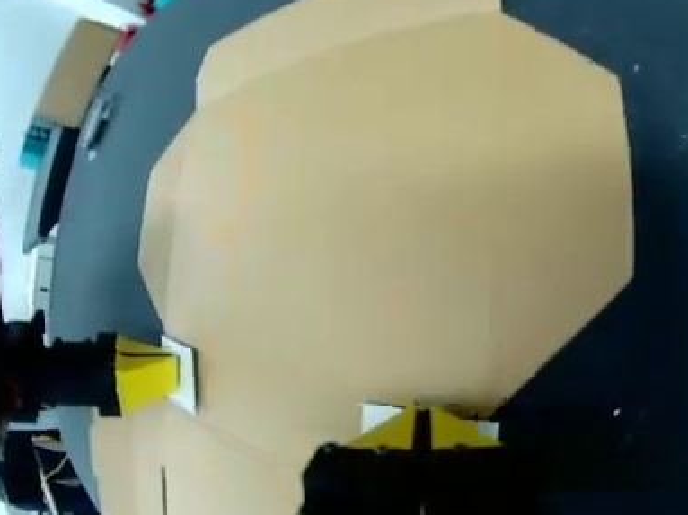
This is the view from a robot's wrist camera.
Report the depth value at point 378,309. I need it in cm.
12.0
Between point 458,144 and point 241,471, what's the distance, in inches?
6.5
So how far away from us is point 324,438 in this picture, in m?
0.126
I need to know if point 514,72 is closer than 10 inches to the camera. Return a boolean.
True
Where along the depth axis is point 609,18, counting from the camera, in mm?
86
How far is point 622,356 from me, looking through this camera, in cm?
7.5
